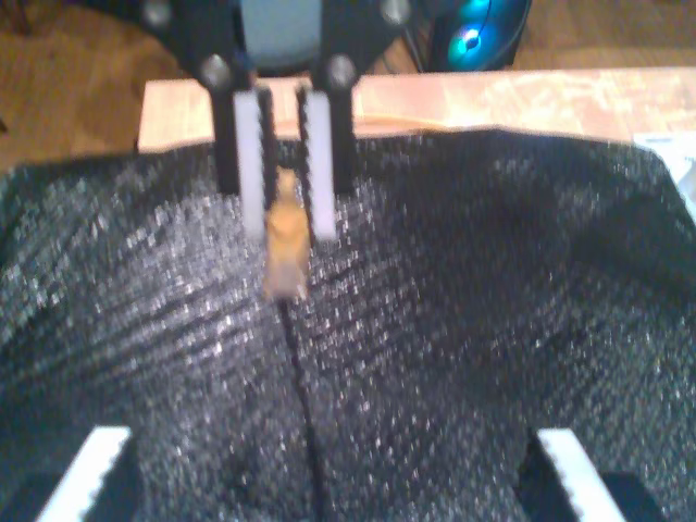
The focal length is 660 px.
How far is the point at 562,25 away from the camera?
225.0 cm

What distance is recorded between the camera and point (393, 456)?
0.387 m

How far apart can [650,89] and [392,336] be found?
1.650ft

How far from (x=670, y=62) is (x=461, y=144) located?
76.58 inches

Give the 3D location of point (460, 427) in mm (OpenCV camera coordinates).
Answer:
(67, 97, 399)

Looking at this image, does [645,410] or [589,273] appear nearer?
[645,410]

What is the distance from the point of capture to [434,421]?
1.317 feet

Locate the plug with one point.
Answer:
(286, 256)

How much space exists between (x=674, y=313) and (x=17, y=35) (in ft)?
6.997

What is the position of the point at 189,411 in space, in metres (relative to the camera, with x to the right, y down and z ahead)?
(-0.096, 0.087, 0.399)

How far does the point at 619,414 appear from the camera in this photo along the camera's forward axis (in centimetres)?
40.7

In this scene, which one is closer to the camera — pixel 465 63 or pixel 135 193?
pixel 135 193

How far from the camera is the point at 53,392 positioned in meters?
0.404

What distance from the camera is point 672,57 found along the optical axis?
2.173 metres

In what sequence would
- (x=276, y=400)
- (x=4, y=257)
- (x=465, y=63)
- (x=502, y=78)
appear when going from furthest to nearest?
(x=465, y=63)
(x=502, y=78)
(x=4, y=257)
(x=276, y=400)

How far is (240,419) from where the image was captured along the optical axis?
39.8cm

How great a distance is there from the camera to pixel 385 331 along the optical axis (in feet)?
1.444

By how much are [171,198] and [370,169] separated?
154 millimetres
